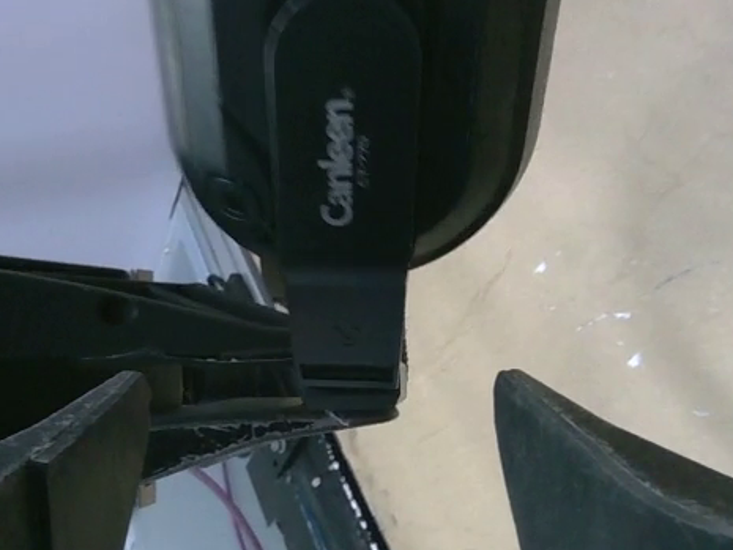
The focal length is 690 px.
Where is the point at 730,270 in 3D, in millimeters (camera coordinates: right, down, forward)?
(148, -2, 287)

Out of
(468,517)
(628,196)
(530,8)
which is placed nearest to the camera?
(530,8)

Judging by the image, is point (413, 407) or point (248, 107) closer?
point (248, 107)

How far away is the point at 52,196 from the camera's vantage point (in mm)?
754

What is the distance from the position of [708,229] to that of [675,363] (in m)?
0.06

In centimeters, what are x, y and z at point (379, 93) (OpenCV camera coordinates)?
(0.2, -2.7, 10.3)

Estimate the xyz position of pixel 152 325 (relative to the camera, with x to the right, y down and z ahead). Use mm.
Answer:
(-55, 13, 173)

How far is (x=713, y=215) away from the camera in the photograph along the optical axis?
29.4cm

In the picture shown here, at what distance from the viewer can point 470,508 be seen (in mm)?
403

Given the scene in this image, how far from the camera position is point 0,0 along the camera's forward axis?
603mm

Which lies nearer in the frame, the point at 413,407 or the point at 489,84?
the point at 489,84

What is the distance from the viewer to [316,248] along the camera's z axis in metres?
0.12

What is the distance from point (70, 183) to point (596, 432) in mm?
756

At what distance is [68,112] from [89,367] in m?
0.61

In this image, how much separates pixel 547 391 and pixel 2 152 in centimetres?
71.8

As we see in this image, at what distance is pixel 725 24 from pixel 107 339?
0.27 metres

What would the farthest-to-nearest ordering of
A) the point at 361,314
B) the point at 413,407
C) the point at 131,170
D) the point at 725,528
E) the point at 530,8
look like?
the point at 131,170
the point at 413,407
the point at 361,314
the point at 530,8
the point at 725,528

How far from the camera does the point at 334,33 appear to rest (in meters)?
0.10

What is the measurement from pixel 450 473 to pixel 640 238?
0.18 metres

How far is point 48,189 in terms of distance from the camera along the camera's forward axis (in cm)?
74.6

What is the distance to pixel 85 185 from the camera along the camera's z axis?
2.500 feet

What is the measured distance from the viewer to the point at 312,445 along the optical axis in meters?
0.55
